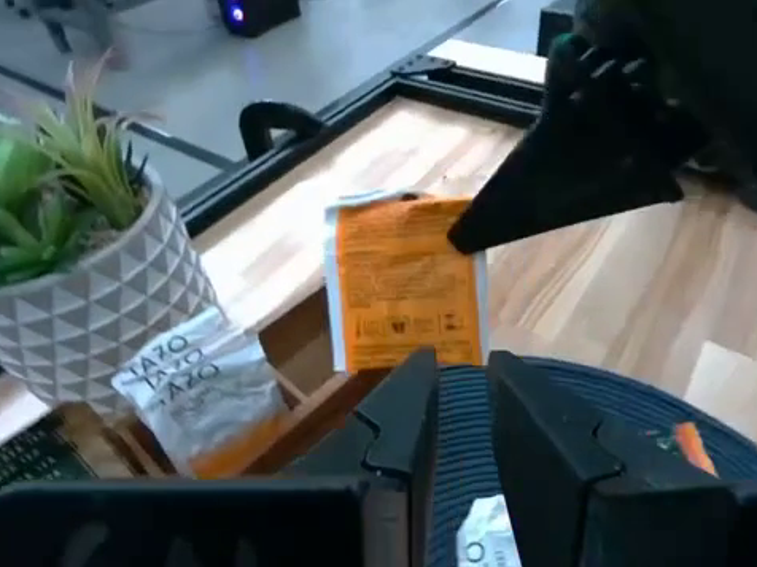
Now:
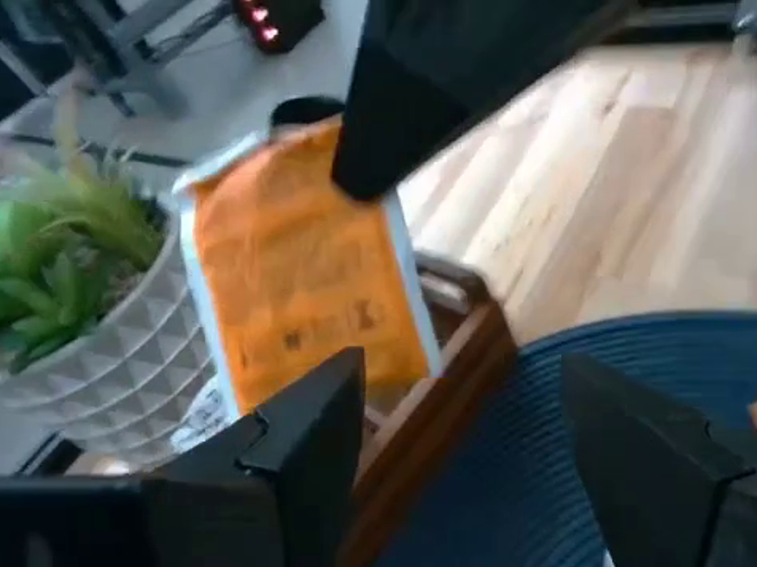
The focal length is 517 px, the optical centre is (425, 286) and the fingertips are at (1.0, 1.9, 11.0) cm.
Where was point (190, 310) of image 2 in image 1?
[154, 270]
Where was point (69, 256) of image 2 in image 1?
[58, 200]
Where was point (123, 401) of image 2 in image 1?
[73, 338]
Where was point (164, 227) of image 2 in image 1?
[143, 195]
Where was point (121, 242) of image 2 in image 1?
[107, 199]
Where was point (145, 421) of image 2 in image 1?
[86, 361]
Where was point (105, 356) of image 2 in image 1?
[73, 295]
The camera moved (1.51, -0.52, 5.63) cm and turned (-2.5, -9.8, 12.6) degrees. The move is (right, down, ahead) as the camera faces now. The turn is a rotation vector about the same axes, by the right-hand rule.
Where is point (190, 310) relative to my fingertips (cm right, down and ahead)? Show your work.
In image 1: (154, 270)
Lens distortion: small
Corrected for the turn = (154, 270) rotated by (2.5, 9.8, -12.6) degrees = (258, 296)
Parallax in x = 258 - 190 = 68 px
Pixels from centre = 258 - 425 = -167 px
Depth = (focal length * move right - pixels from centre * move ahead) / parallax = (517 * 1.51 - (-167) * 5.63) / 68 = (780.67 - (-940.21)) / 68 = 1720.88 / 68 = 25.3 cm
Right of the camera = (x - centre x) * depth / focal length = (190 - 425) * 25.3 / 517 = -11.5 cm
Down from the camera = (y - centre y) * depth / focal length = (310 - 286) * 25.3 / 517 = 1.2 cm
Offset = (right, down, depth) - fingertips = (-11.5, 1.2, 25.3) - (1.0, 1.9, 11.0) = (-12.5, -0.7, 14.3) cm
Between the fingers? no
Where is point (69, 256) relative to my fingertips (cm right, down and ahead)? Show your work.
In image 1: (58, 200)
Lens distortion: small
Corrected for the turn = (58, 200) rotated by (2.5, 9.8, -12.6) degrees = (165, 252)
Parallax in x = 165 - 69 = 96 px
Pixels from centre = 165 - 425 = -260 px
Depth = (focal length * move right - pixels from centre * move ahead) / parallax = (517 * 1.51 - (-260) * 5.63) / 96 = (780.67 - (-1463.8)) / 96 = 2244.47 / 96 = 23.4 cm
Right of the camera: about -16.4 cm
Down from the camera: about -1.4 cm
Offset = (right, down, depth) - fingertips = (-16.4, -1.4, 23.4) - (1.0, 1.9, 11.0) = (-17.4, -3.3, 12.4) cm
Between the fingers? no
